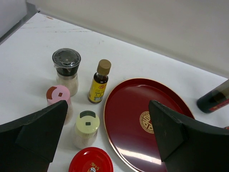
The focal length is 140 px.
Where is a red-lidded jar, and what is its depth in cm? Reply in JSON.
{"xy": [91, 162], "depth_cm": 21.1}
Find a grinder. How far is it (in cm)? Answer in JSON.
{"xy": [67, 71], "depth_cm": 31.2}
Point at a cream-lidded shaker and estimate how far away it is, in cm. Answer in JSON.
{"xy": [86, 128], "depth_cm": 26.2}
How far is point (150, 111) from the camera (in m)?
0.15
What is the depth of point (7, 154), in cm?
6.7
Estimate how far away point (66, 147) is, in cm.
33.0
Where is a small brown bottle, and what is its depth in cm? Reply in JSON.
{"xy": [98, 82], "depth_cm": 33.9}
